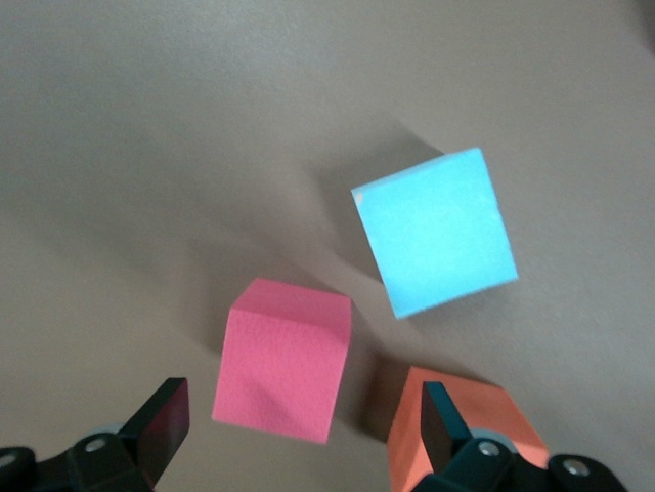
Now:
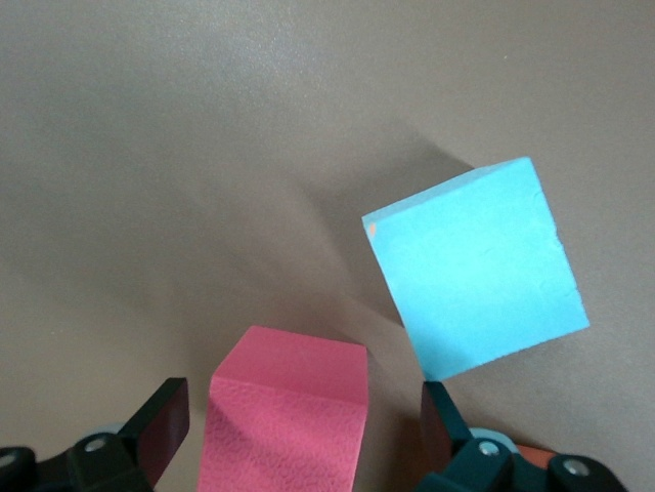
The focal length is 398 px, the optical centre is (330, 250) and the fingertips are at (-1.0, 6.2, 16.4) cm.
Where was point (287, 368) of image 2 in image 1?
[287, 305]
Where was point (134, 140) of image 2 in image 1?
[160, 118]
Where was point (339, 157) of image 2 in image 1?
[334, 139]
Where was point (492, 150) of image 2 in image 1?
[459, 139]
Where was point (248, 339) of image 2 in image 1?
[254, 287]
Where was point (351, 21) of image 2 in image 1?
[348, 26]
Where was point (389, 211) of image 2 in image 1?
[373, 185]
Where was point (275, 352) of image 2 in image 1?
[278, 297]
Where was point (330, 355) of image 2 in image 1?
[320, 300]
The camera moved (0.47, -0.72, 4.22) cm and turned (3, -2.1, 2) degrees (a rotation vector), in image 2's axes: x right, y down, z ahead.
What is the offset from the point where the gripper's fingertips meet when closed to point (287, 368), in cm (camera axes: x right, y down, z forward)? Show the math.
Same point in image 1: (287, 305)
Lens distortion: small
With the camera's turn undone = (287, 305) rotated by (-3, 2.1, -2) degrees = (304, 327)
Disparity in y = 327 - 368 = -41 px
Pixels from centre = 327 - 250 = 77 px
Depth = (focal length * move down - pixels from centre * move ahead) / disparity = (398 * (-0.72) - 77 * 4.22) / (-41) = (-286.56 - 324.94) / (-41) = -611.5 / (-41) = 14.9 cm
Right of the camera = (x - centre x) * depth / focal length = (287 - 330) * 14.9 / 398 = -1.6 cm
Down from the camera = (y - centre y) * depth / focal length = (368 - 250) * 14.9 / 398 = 4.4 cm
From the fingertips = (right, down, depth) - fingertips = (-1.6, 4.4, 14.9) - (-1.0, 6.2, 16.4) = (-0.6, -1.8, -1.5) cm
Would the fingertips close on that exact spot? no
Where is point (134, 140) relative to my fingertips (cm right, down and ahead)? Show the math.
Same point in image 1: (160, 118)
Lens distortion: small
With the camera's turn undone = (160, 118) rotated by (-3, 2.1, -2) degrees = (175, 148)
Disparity in x = 175 - 134 = 41 px
Pixels from centre = 175 - 330 = -155 px
Depth = (focal length * move right - pixels from centre * move ahead) / disparity = (398 * 0.47 - (-155) * 4.22) / 41 = (187.06 - (-654.1)) / 41 = 841.16 / 41 = 20.5 cm
Right of the camera = (x - centre x) * depth / focal length = (134 - 330) * 20.5 / 398 = -10.1 cm
Down from the camera = (y - centre y) * depth / focal length = (140 - 250) * 20.5 / 398 = -5.7 cm
From the fingertips = (right, down, depth) - fingertips = (-10.1, -5.7, 20.5) - (-1.0, 6.2, 16.4) = (-9.1, -11.9, 4.1) cm
Would the fingertips close on that exact spot? no
